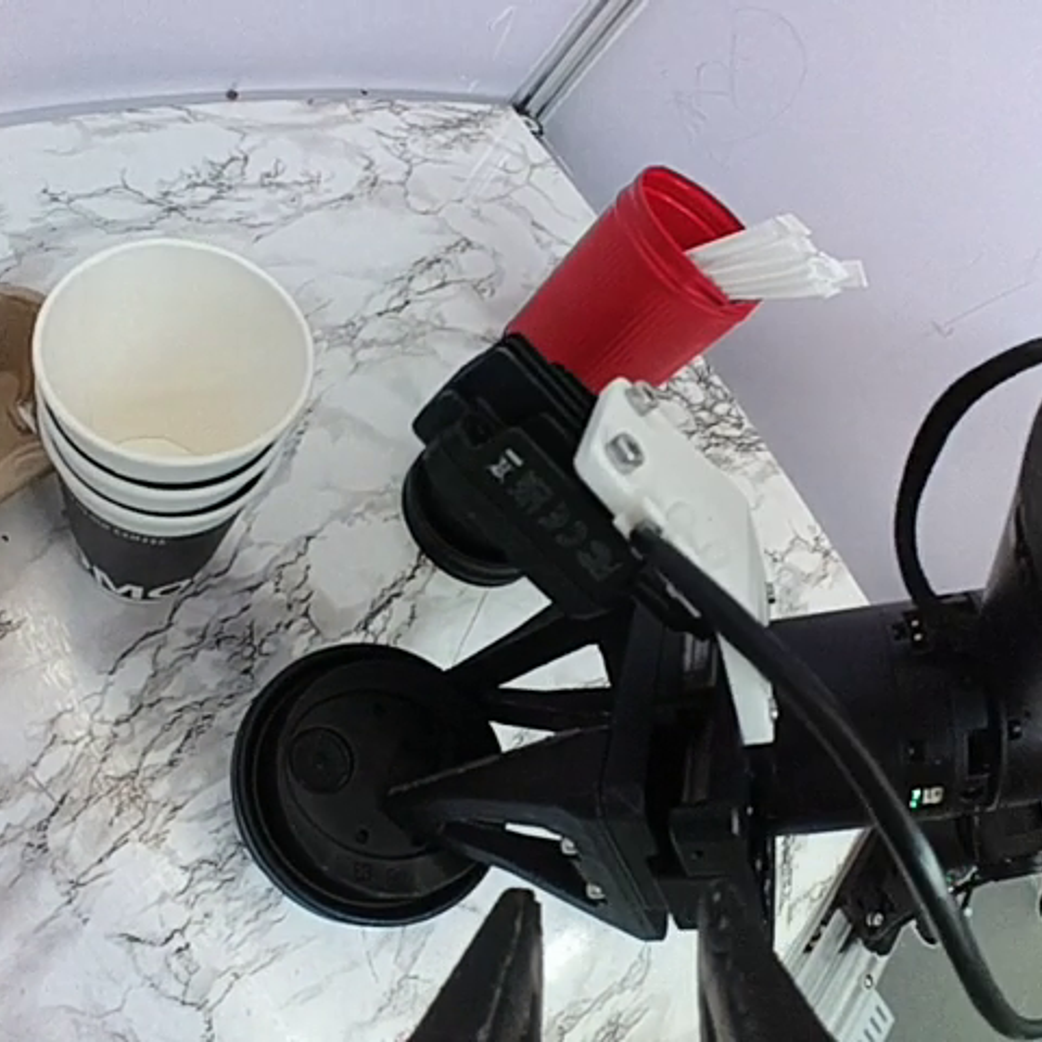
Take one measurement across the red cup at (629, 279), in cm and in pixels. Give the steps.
Physical size ≈ 9.9 cm
Edge pixels: (582, 239), (708, 347)
Size in the image = √((708 − 582)² + (347 − 239)²) = 166 px
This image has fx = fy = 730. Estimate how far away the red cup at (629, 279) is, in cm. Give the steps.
Distance = focal length × physical size ÷ size in the image = 730 × 9.9 ÷ 166 = 43.5 cm
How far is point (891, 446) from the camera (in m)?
0.629
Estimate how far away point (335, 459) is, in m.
0.369
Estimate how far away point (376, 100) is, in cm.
52.6
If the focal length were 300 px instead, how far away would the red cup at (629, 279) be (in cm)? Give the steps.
Distance = focal length × physical size ÷ size in the image = 300 × 9.9 ÷ 166 = 17.9 cm
